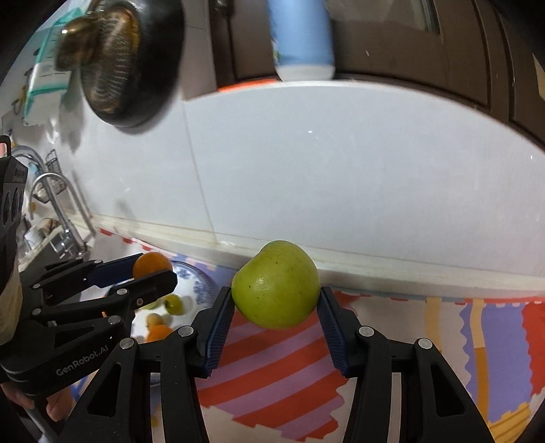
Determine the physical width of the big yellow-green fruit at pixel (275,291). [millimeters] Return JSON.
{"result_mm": 45}

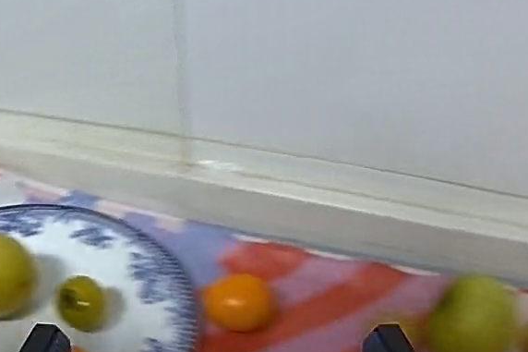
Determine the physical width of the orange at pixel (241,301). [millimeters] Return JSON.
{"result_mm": 38}

